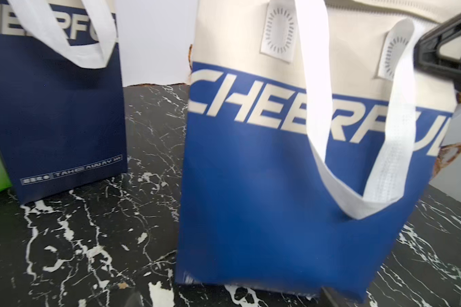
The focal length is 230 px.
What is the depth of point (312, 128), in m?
0.143
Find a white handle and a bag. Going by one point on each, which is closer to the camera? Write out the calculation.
White handle: pixel (95, 51), depth ≈ 20.7 cm
Bag: pixel (296, 207), depth ≈ 16.6 cm
Depths: 16.6 < 20.7
Closer to the camera: bag
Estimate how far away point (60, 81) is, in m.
0.212
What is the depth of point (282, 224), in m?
0.170
